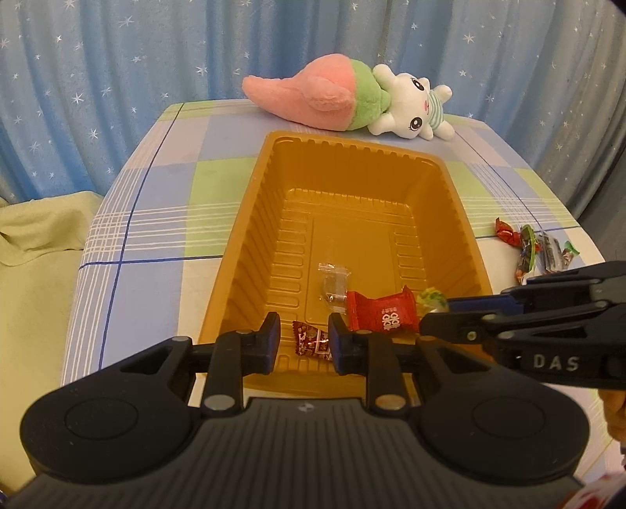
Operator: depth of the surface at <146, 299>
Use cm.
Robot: 24.3
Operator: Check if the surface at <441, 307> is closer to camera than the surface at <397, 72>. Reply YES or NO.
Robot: YES
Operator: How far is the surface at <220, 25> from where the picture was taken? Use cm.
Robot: 46.7
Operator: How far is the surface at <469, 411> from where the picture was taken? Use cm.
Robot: 5.0
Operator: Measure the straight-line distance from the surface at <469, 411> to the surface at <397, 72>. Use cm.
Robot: 74.3
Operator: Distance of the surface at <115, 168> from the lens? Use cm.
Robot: 67.0
